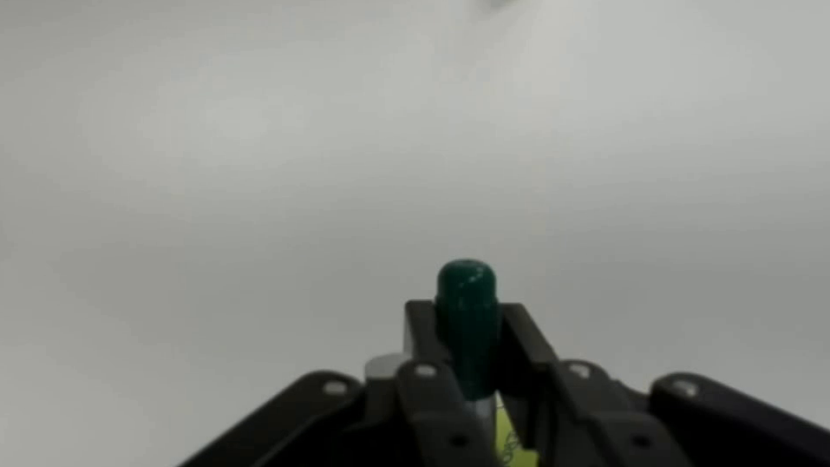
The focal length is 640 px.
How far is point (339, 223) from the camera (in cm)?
32.8
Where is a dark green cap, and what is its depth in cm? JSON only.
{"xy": [468, 315], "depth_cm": 15.4}
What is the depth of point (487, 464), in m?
0.09
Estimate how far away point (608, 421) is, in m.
0.10
